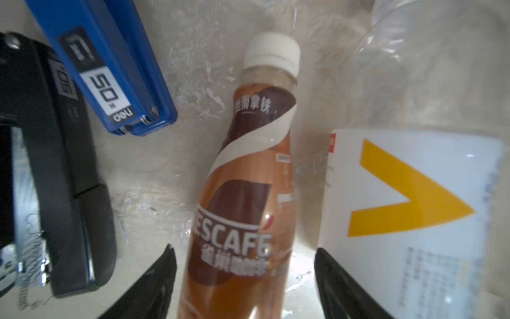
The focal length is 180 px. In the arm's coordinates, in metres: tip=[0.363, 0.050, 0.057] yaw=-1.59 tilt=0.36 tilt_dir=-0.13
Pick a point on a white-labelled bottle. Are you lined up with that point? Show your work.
White-labelled bottle: at (408, 198)
Going straight down, the gripper lands at: (243, 257)
Offset right in the picture ~ 0.066 m
Offset up in the picture ~ 0.036 m
Picture right, in the arm's axes = (cos(yaw), sin(yaw)) = (cos(-1.59), sin(-1.59)) = (-0.019, -1.000)
Picture up, in the arm's axes = (-sin(yaw), cos(yaw)) = (1.000, -0.019)
Move = offset right * picture right + offset up * picture up = 0.066 * (-0.019, -1.000) + 0.036 * (1.000, -0.019) = (0.035, -0.067) m
Goal = tip + move = (0.363, 0.050) + (0.035, -0.067) = (0.398, -0.017) m
Length of the move = sqrt(0.035**2 + (-0.067)**2) = 0.076 m
Lined up (within 0.02 m)? 0.076 >= 0.02, so no
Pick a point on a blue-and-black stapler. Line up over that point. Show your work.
Blue-and-black stapler: at (110, 69)
Going straight down, the gripper lands at: (243, 257)
Offset right in the picture ~ -0.062 m
Offset up in the picture ~ 0.088 m
Picture right, in the arm's axes = (cos(yaw), sin(yaw)) = (cos(-1.59), sin(-1.59)) = (-0.019, -1.000)
Picture up, in the arm's axes = (-sin(yaw), cos(yaw)) = (1.000, -0.019)
Move = offset right * picture right + offset up * picture up = -0.062 * (-0.019, -1.000) + 0.088 * (1.000, -0.019) = (0.089, 0.060) m
Goal = tip + move = (0.363, 0.050) + (0.089, 0.060) = (0.452, 0.110) m
Length of the move = sqrt(0.089**2 + 0.060**2) = 0.107 m
Lined up before moving (within 0.02 m)? 0.107 >= 0.02, so no
